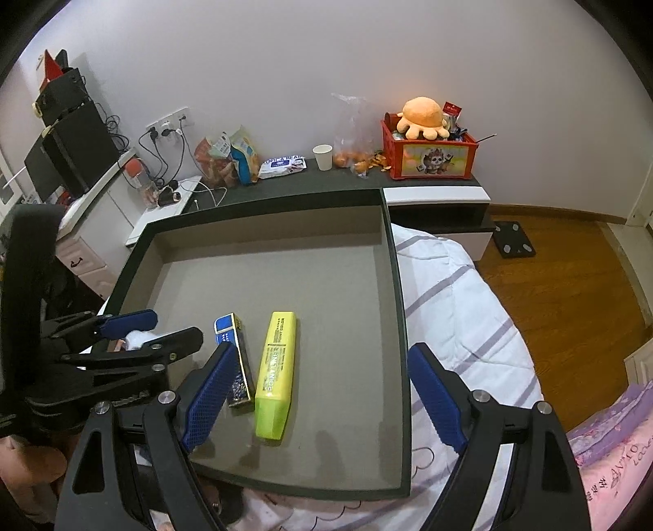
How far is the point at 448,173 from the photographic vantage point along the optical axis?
2.594ft

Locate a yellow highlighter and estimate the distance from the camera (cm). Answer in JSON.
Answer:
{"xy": [277, 367], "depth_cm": 17.9}

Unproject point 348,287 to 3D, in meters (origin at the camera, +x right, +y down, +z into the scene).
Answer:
(0.024, 0.007, 0.227)

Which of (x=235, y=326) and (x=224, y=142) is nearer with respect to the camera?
(x=235, y=326)

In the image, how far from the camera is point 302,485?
0.138 m

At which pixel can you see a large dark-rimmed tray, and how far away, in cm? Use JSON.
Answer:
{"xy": [398, 311], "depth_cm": 15.6}

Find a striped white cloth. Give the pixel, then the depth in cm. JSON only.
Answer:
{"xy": [461, 302], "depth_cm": 20.0}

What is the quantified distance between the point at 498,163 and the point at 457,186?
1.583ft

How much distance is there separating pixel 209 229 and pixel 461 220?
2.849 feet

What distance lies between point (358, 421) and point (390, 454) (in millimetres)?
36

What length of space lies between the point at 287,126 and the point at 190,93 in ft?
1.478

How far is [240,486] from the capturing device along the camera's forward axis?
12.5 centimetres

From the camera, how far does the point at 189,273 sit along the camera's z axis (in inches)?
10.69

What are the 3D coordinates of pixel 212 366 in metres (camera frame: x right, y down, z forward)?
(-0.044, 0.035, 0.090)

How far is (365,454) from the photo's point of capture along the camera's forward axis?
14.6 centimetres

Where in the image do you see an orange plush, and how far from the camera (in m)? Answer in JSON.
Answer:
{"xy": [425, 118], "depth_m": 0.667}

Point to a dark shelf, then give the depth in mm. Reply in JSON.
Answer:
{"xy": [285, 184], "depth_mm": 905}

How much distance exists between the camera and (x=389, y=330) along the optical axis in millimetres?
195

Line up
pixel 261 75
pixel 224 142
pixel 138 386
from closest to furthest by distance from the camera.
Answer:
pixel 138 386, pixel 261 75, pixel 224 142

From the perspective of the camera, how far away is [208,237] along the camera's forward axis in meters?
0.270

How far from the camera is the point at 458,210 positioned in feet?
2.743

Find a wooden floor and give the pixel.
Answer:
[571,277]

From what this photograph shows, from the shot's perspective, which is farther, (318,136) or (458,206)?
(318,136)
